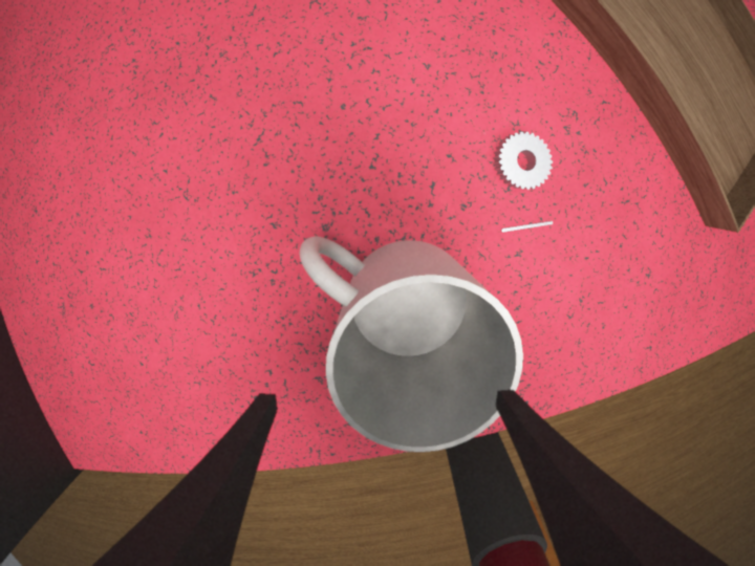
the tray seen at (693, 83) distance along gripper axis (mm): 132
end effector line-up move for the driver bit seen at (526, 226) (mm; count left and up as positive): -107, 55
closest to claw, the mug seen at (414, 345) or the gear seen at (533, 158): mug
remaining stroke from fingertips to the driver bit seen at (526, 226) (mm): 137
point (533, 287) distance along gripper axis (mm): 140
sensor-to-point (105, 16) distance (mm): 216
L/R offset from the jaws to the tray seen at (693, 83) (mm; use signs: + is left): -286
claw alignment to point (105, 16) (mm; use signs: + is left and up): 249, 261
